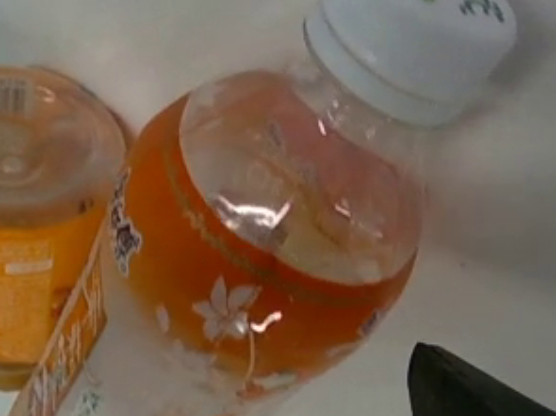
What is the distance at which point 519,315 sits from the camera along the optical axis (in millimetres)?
171

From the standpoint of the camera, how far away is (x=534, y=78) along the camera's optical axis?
14.7 centimetres

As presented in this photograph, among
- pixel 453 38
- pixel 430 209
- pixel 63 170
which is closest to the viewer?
pixel 453 38

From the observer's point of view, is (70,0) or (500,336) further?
(70,0)

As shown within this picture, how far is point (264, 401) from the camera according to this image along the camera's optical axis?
0.160m

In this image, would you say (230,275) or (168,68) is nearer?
(230,275)

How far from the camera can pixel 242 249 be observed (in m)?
0.131

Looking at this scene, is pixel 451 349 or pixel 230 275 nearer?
pixel 230 275

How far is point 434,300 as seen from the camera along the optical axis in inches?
7.17

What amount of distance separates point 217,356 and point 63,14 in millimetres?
119

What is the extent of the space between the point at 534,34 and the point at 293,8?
0.172ft

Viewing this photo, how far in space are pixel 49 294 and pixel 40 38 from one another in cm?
7.7

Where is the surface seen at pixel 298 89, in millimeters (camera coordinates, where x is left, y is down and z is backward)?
(-4, -21, -139)

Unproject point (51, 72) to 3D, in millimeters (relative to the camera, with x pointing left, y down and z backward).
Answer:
(68, -41, -223)

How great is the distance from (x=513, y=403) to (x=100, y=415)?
0.106 meters

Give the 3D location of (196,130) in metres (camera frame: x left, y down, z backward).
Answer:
(0.015, -0.014, -0.139)

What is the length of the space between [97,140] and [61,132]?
10 mm

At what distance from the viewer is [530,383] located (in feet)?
0.580

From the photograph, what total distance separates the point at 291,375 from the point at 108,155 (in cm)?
8.8

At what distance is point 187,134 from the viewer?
139 mm

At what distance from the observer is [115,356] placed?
16.2 centimetres

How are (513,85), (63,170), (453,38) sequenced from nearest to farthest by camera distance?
(453,38) < (513,85) < (63,170)

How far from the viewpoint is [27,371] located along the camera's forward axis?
23.7 centimetres
